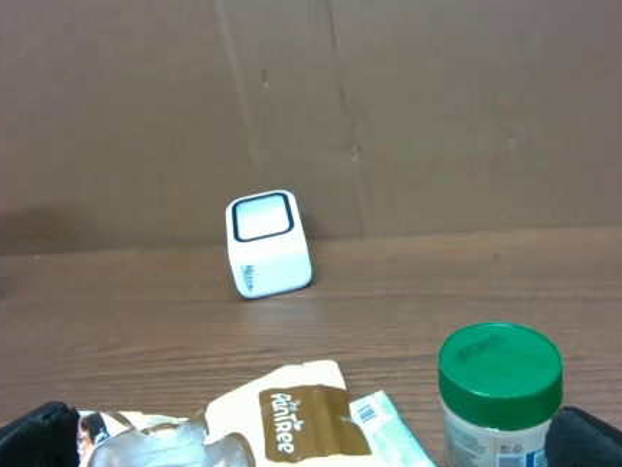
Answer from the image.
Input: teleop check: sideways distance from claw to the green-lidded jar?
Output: Right 8.8 cm.
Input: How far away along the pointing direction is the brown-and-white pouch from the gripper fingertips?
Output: 16.0 cm.
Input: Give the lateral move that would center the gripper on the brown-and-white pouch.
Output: Left 1.8 cm.
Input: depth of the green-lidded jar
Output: 23.4 cm.
